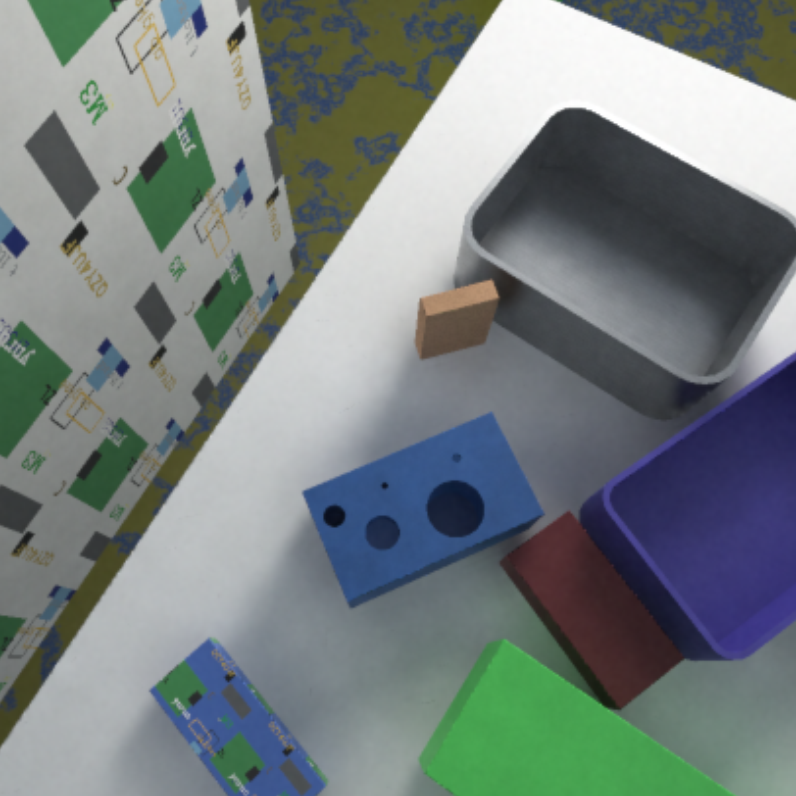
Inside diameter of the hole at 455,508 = 3.8cm
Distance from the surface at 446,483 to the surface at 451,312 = 11.8cm
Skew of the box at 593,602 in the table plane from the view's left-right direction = 55°
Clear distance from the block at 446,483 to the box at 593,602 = 0.6cm
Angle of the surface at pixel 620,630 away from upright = 90°
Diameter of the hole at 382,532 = 2.3cm
